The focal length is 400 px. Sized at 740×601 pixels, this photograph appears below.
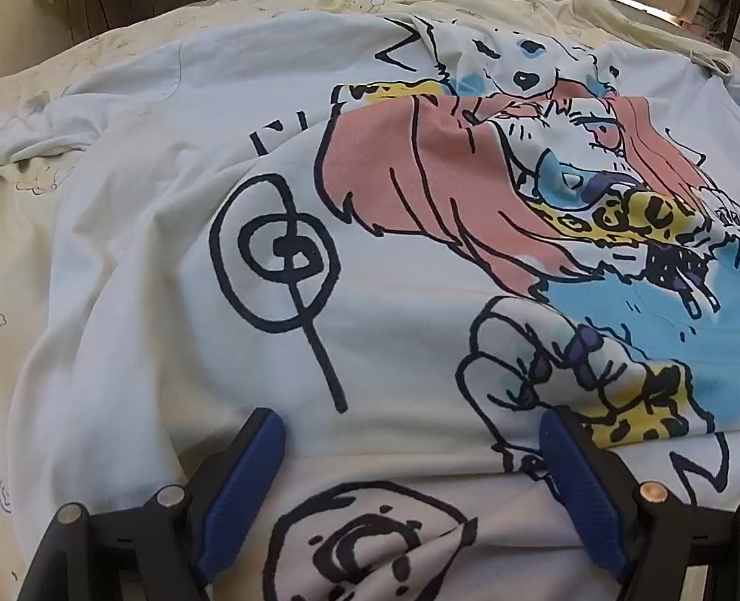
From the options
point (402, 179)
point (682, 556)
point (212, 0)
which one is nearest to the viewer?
point (682, 556)

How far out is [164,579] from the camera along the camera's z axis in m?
0.048

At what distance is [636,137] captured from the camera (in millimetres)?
196

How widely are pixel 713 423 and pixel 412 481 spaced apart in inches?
3.82

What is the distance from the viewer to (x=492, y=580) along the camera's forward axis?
0.073 meters

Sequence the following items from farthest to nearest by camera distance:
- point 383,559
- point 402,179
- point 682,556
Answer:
point 402,179 > point 383,559 > point 682,556

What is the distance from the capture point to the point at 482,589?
2.82 inches

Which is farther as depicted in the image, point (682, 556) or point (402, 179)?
point (402, 179)

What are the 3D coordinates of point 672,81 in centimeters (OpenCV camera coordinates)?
(28.5, -21.7, 25.1)

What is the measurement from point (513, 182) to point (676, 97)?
27.9 cm

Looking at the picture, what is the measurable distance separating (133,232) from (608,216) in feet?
0.649

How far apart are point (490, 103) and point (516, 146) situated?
0.042m

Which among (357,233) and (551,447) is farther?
(357,233)

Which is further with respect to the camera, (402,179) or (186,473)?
(402,179)

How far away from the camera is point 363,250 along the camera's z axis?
0.405 ft

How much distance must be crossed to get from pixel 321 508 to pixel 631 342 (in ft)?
0.338

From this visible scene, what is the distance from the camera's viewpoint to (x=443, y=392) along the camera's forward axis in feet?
0.329

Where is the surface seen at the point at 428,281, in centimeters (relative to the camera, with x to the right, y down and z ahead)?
(1.7, -0.6, 11.6)

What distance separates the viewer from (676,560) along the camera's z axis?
0.137 ft

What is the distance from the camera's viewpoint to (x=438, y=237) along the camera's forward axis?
0.425 feet

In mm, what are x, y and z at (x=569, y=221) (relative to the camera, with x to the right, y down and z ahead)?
(79, -32, 140)

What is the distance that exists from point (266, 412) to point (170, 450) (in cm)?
2.8

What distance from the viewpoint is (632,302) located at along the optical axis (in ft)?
0.371
